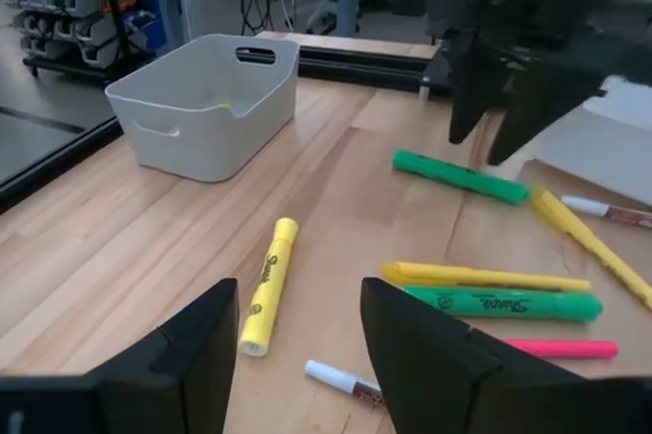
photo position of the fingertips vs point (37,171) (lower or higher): lower
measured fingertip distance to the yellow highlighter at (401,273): 20.0 cm
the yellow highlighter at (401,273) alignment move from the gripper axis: right by 8.6 cm / down by 7.3 cm
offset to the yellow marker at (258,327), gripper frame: left by 1.5 cm / down by 9.0 cm / forward by 12.2 cm
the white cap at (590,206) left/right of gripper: right
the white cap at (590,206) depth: 33.2 cm
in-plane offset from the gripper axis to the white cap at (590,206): right by 25.8 cm / down by 4.1 cm
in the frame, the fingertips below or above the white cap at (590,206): below
